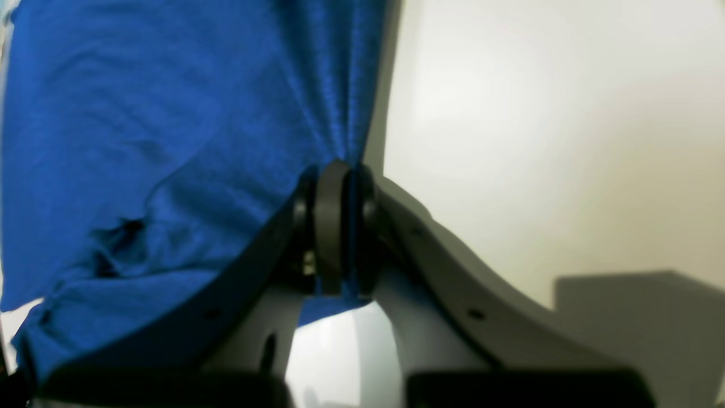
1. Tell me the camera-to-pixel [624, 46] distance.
3 inches
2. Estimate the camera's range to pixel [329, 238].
4 inches
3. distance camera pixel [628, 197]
3 inches
